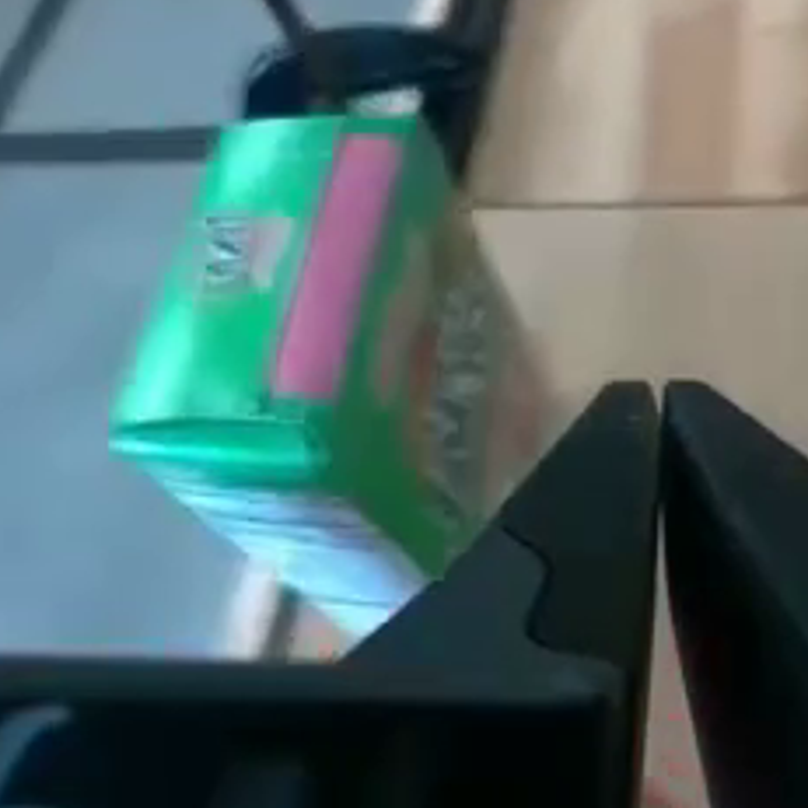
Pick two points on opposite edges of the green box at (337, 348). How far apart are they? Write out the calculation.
Real span: about 7.8 cm
Endpoints: (205, 521), (455, 197)
Span in the image = sqrt((455 - 205)^2 + (521 - 197)^2) = 409 px
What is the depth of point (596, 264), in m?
0.335
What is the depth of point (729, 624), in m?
0.078
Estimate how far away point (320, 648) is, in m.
0.289
